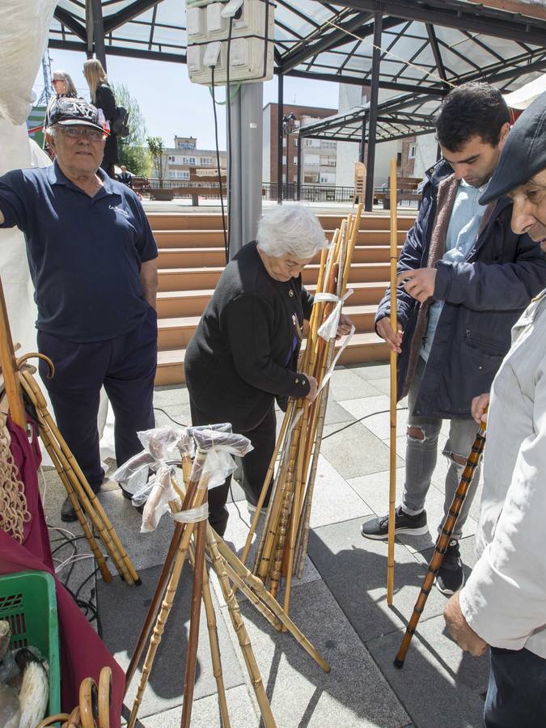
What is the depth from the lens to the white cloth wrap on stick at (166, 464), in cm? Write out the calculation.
Edges: (128, 493), (230, 424)
Real size across the view ≈ 28.6 cm
Size in the image = sqrt((230 - 128)^2 + (493 - 424)^2) = 123 px
Focal length ≈ 500 px
Distance = focal length * real size / size in the image = 500 * 28.6 / 123 = 116.3 cm
